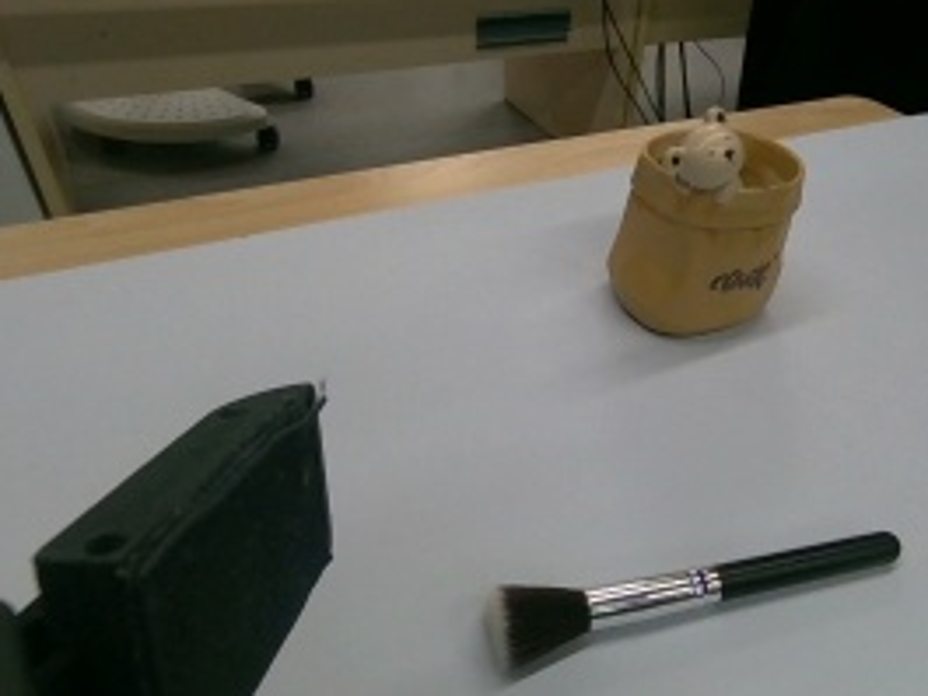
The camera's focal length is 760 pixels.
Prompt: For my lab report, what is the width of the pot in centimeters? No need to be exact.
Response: Probably around 7 centimeters.

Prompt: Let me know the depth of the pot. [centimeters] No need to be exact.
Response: Approximately 33 centimeters.

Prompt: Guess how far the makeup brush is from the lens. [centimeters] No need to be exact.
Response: Somewhere near 25 centimeters.

